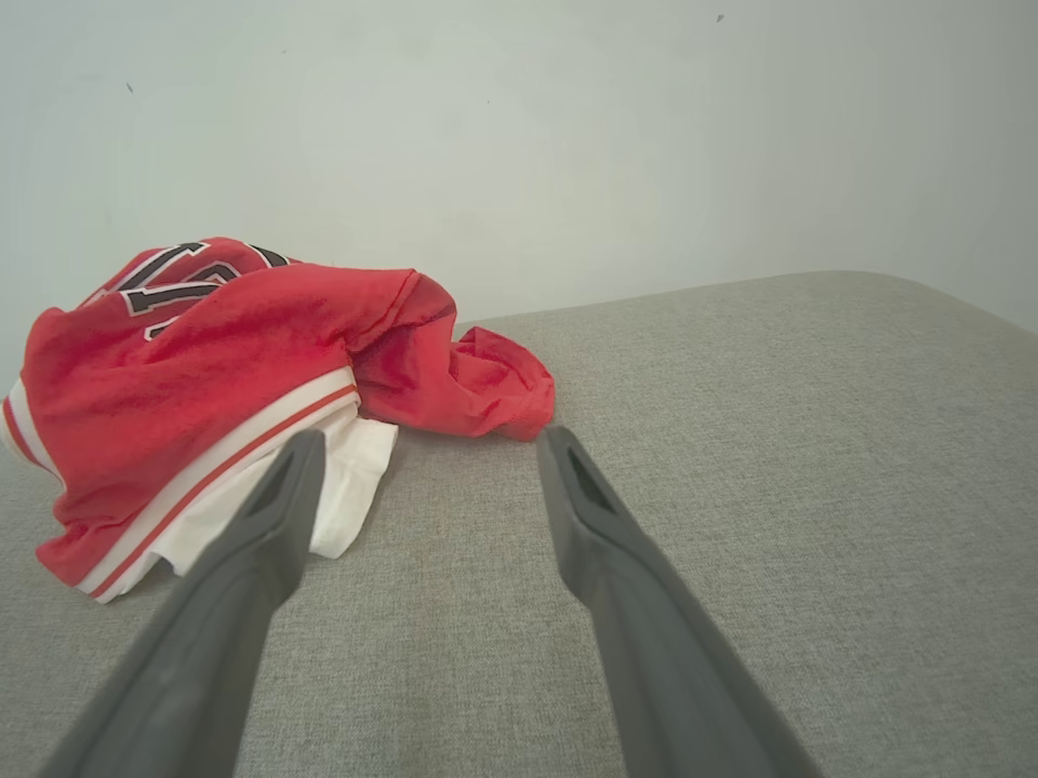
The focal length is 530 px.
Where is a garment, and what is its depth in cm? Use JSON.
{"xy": [230, 347], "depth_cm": 24.0}
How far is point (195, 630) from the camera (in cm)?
6.5
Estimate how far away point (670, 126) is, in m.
0.528
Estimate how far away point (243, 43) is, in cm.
50.2
